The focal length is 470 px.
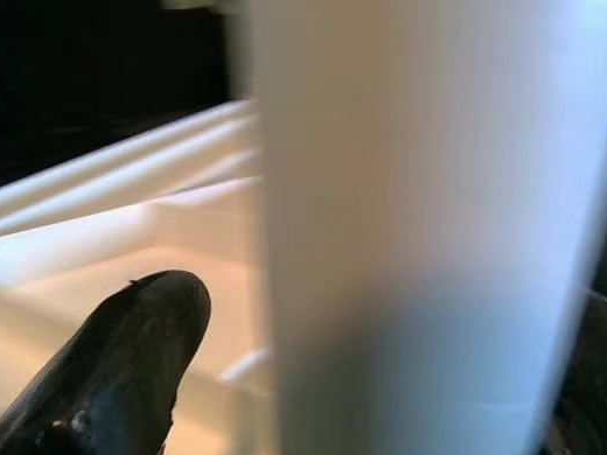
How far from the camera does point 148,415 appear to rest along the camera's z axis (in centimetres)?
7.8

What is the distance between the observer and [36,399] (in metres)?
0.065

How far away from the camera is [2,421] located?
0.214 ft

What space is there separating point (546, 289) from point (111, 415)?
0.198 ft

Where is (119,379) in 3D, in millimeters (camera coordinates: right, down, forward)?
(-26, 21, 65)

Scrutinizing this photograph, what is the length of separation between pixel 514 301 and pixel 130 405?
0.055 metres

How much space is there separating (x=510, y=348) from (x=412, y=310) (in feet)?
0.044

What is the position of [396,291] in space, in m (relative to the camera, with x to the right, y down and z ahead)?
(0.012, 0.008, 0.061)

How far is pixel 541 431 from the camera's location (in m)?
0.065

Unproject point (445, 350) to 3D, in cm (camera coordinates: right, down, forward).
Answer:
(1.8, 1.6, 6.1)

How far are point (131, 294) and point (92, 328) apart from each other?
15 millimetres

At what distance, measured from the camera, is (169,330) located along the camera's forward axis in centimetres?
7.3

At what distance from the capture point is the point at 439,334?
6.0 centimetres

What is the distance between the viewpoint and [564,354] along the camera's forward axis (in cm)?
6.3

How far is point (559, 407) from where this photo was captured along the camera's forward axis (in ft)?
0.214

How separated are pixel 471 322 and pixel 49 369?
6.5cm

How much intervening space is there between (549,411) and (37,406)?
0.070 meters

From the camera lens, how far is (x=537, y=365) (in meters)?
0.061
